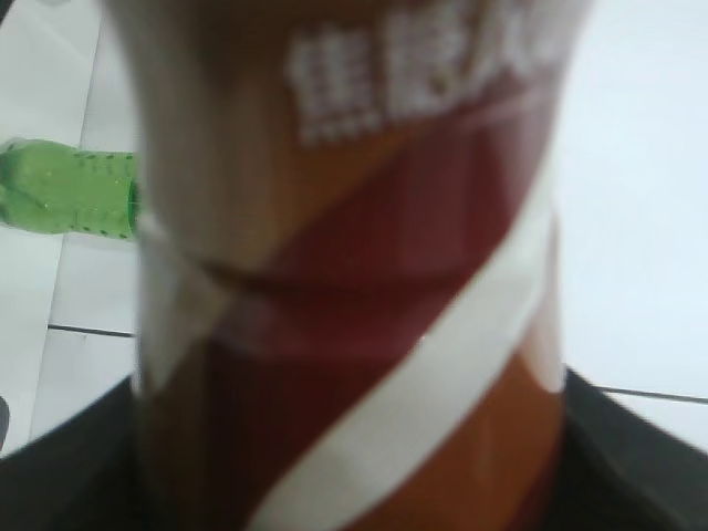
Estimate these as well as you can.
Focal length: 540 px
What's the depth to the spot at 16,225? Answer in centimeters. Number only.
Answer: 35.0
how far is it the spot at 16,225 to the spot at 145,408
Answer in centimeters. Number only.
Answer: 32.7
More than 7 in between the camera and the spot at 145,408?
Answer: No.
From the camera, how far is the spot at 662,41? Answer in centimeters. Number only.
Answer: 45.8
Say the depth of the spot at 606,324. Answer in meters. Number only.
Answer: 0.462
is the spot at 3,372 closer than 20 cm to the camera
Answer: No.
